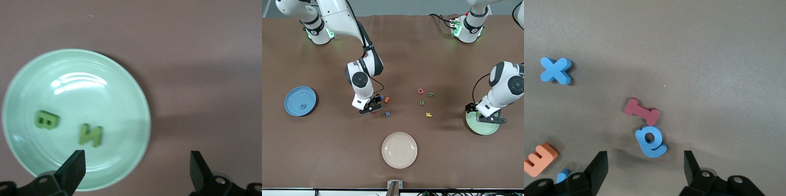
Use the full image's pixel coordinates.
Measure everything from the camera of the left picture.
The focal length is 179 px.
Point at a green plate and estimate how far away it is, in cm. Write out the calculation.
Pixel: (134, 96)
Edge pixels: (6, 93), (148, 143)
Apparent size = sqrt((148 - 6)^2 + (143 - 93)^2) = 151 px
True size ≈ 20.0 cm
Distance = focal length * true size / apparent size = 179 * 20.0 / 151 = 23.7 cm
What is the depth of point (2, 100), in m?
0.263
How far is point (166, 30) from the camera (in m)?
0.250
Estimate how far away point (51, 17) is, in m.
0.248
